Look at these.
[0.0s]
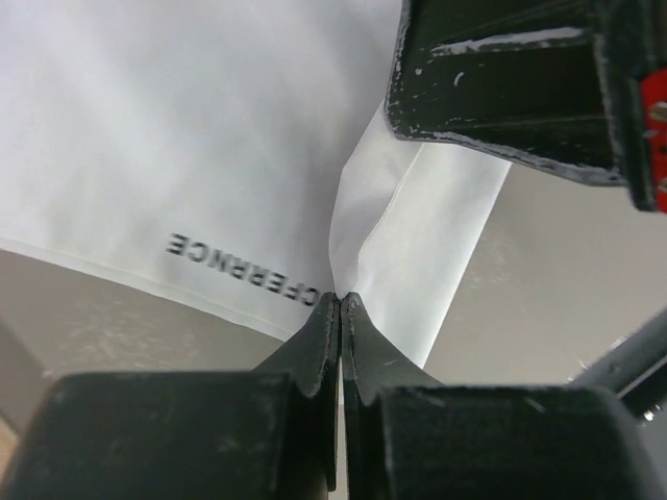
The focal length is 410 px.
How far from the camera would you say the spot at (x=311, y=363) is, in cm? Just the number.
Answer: 8.4
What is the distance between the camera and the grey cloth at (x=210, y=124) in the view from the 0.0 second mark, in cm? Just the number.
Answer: 15.8
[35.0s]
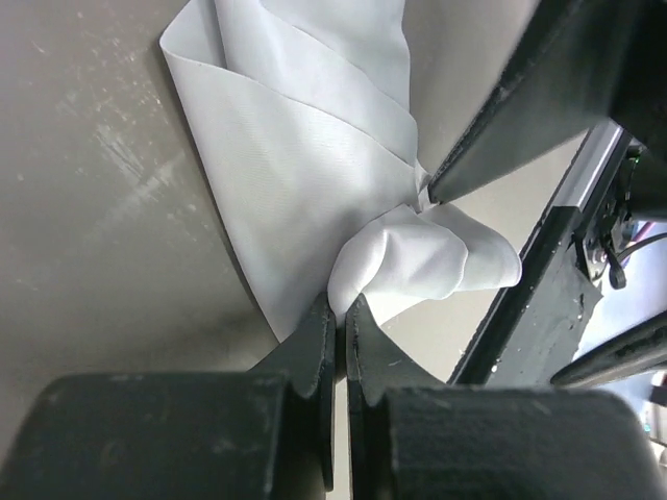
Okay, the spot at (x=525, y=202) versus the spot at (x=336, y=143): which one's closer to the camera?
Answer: spot at (x=336, y=143)
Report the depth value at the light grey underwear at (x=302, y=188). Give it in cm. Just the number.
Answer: 13.3
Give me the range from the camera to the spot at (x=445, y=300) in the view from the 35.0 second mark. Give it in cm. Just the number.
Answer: 21.4
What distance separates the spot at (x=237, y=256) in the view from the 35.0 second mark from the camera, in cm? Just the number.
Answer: 12.7
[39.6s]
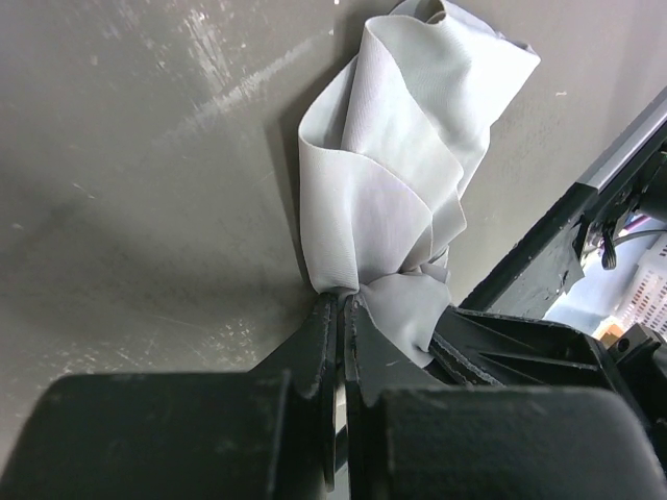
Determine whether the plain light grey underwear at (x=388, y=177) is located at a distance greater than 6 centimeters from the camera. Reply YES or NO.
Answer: YES
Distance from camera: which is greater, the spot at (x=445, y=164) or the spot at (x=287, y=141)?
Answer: spot at (x=445, y=164)
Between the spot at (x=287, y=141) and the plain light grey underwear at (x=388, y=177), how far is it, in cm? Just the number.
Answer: 3.5
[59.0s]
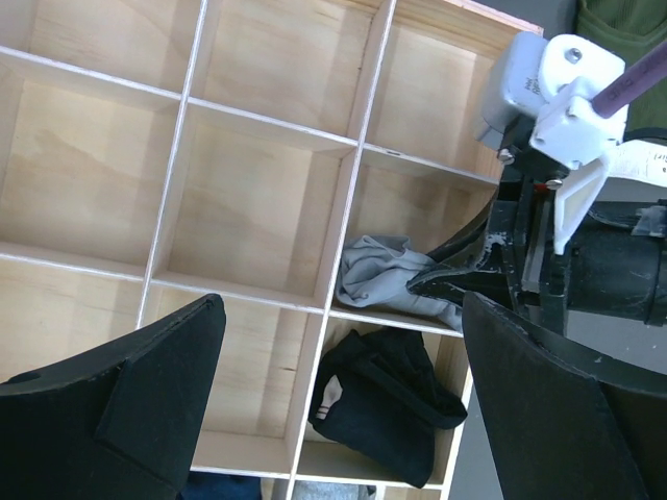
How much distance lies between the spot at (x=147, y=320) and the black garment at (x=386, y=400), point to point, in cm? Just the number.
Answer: 16.6
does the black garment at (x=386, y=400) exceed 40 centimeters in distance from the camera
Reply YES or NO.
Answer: NO
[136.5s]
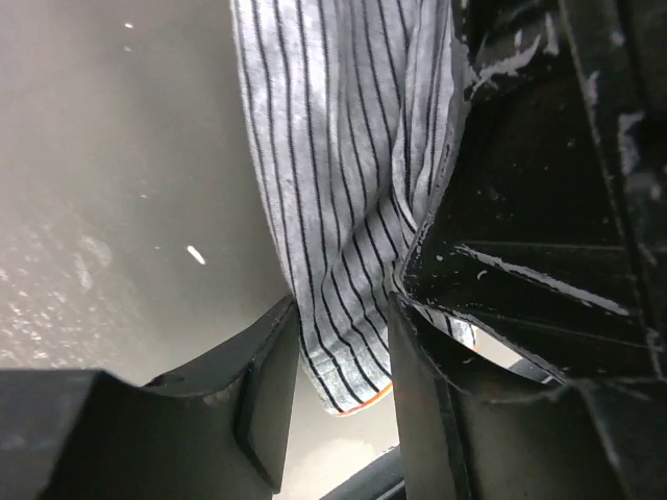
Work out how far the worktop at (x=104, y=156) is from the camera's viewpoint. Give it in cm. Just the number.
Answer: 12.4
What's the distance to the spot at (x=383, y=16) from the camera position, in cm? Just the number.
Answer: 13.0
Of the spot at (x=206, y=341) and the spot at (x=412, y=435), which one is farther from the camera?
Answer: spot at (x=206, y=341)
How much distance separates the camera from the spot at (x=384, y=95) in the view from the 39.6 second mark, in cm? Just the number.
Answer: 10.8
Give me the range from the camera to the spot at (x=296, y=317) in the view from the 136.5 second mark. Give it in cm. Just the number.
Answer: 13.3
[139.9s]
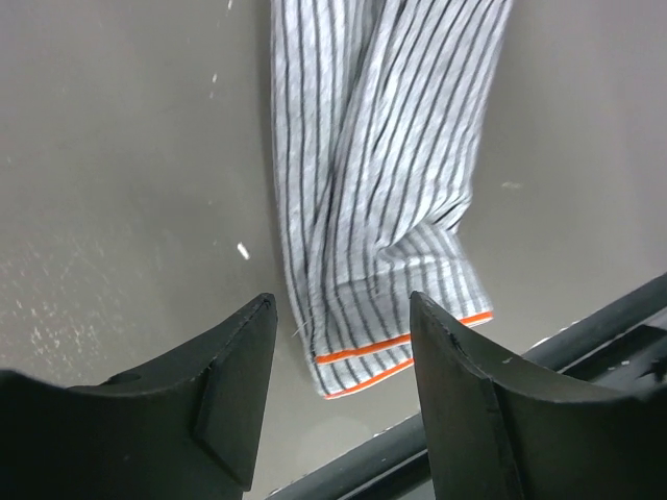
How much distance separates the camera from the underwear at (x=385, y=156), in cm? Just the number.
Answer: 16.3
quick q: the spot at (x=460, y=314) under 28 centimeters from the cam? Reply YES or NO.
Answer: YES
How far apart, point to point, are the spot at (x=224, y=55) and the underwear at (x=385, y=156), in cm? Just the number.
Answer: 7.6
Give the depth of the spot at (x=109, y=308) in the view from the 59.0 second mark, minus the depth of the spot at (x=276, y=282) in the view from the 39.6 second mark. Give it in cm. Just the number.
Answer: 14.7
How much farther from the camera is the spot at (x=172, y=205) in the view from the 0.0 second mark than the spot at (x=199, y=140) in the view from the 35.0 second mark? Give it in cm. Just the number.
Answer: 4.8
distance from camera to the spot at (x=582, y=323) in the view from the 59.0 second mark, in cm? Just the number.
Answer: 35.7
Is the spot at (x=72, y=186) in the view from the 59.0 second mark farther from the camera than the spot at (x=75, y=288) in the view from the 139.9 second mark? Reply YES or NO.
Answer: YES
